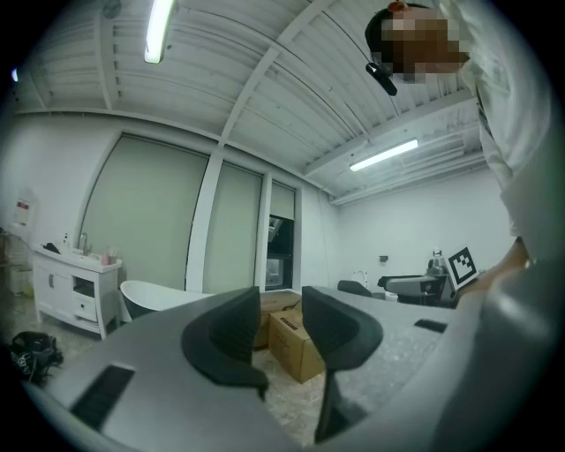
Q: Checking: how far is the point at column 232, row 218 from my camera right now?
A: Roughly 209.0 cm
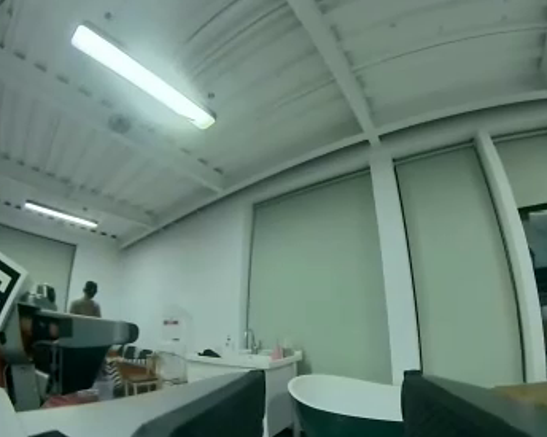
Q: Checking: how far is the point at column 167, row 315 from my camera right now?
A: Roughly 314.7 cm
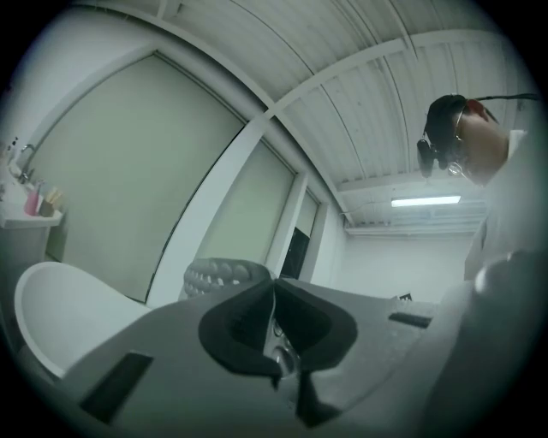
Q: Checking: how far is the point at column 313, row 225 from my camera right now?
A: Roughly 237.2 cm
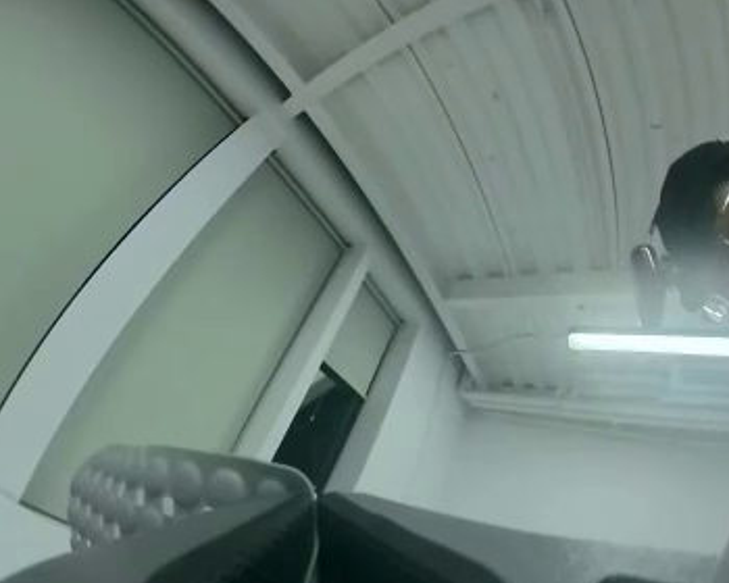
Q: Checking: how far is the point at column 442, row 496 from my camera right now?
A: Roughly 277.7 cm
